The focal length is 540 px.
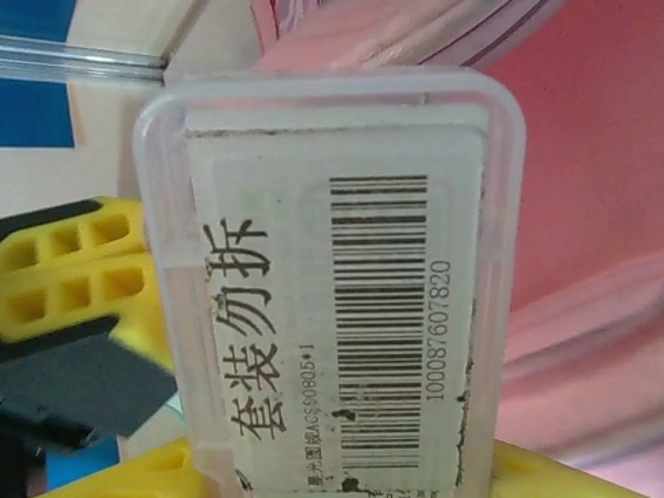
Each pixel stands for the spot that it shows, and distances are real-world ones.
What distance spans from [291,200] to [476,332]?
0.089 feet

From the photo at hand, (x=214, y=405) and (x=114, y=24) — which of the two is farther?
(x=114, y=24)

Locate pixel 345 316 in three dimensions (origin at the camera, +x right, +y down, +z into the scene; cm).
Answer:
(0.2, 0.8, 6.4)

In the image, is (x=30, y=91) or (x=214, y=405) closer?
(x=214, y=405)

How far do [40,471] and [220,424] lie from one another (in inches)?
4.98

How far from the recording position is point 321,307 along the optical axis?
0.210 feet

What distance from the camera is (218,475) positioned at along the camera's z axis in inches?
2.90

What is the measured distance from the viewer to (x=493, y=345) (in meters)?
0.07

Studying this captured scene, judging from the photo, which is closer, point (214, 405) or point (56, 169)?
point (214, 405)

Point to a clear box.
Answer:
(334, 273)

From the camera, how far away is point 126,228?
0.16 metres

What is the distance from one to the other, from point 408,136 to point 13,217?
0.14 metres

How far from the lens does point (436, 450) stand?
6.9cm

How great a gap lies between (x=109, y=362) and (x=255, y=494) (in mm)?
77

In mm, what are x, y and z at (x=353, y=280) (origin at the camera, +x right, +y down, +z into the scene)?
(2, 4, 63)

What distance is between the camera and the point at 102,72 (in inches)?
32.36

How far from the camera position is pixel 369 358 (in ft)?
0.21

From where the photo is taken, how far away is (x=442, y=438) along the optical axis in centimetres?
6.9
